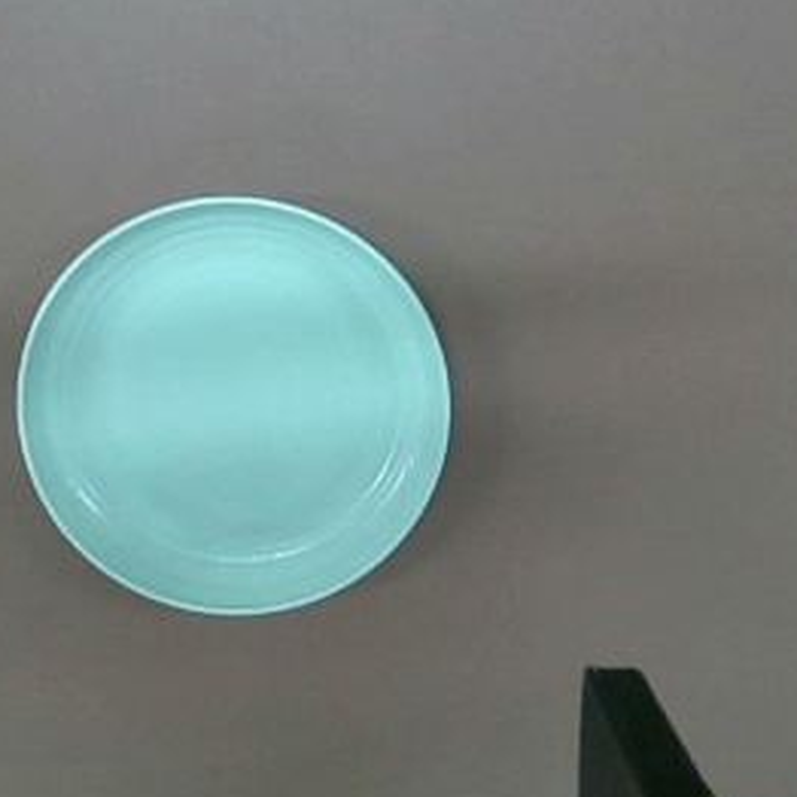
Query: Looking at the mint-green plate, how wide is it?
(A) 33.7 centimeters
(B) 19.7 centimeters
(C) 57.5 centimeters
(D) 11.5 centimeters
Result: (B)
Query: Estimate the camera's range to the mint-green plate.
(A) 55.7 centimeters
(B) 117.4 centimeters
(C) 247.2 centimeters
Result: (A)
